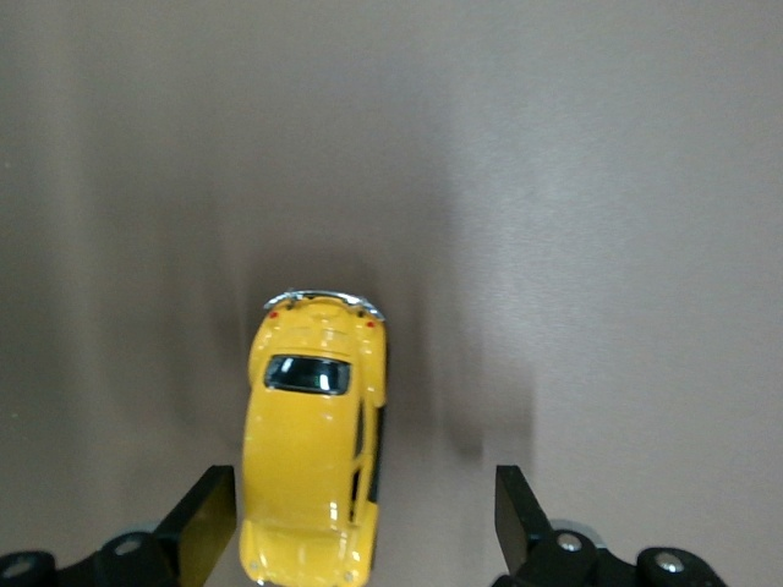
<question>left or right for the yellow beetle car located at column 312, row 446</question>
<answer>Pretty sure it's left.</answer>
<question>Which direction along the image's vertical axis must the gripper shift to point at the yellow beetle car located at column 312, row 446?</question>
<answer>Up.</answer>
